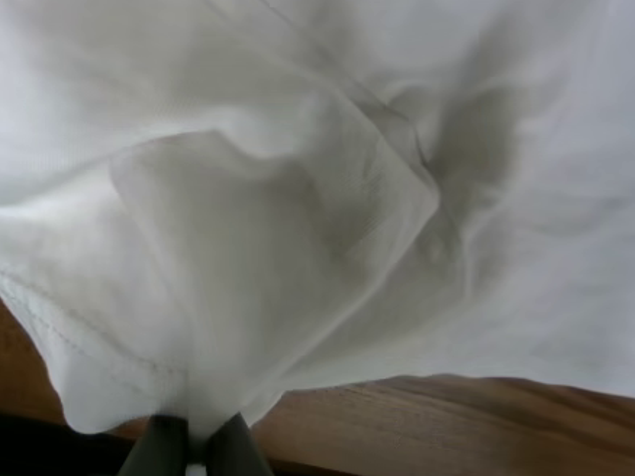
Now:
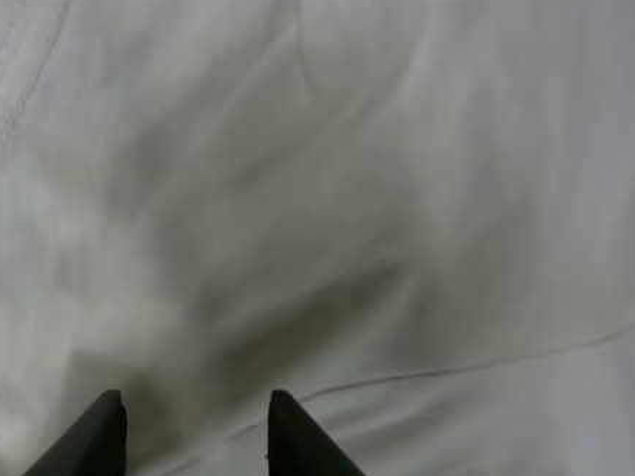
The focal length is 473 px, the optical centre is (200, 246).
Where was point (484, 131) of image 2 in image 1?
out of view
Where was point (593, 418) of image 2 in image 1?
out of view
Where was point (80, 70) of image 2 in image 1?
out of view
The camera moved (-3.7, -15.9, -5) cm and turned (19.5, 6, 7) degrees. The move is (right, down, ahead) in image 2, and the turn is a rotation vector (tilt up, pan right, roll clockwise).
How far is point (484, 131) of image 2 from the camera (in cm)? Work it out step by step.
Match in image 1: out of view, so can't triangulate
Depth ≈ 12.6 cm
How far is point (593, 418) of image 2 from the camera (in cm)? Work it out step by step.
Match in image 1: out of view, so can't triangulate
Depth ≈ 17.1 cm
